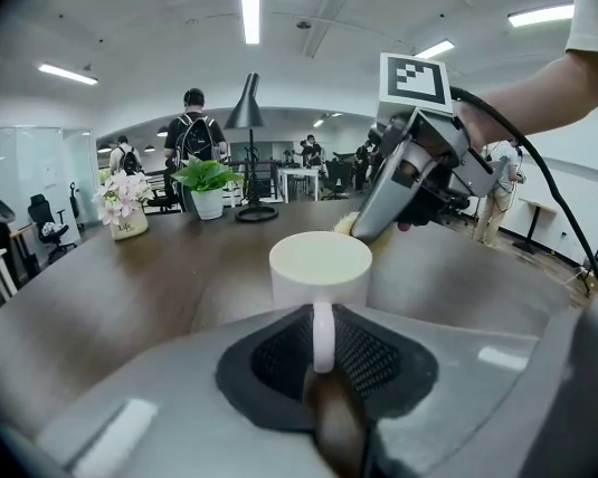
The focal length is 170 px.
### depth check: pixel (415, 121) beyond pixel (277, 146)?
no

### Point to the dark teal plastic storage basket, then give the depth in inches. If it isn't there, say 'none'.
none

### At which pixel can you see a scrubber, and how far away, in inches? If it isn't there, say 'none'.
(349, 225), 6 inches

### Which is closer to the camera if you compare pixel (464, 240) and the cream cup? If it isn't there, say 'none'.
the cream cup

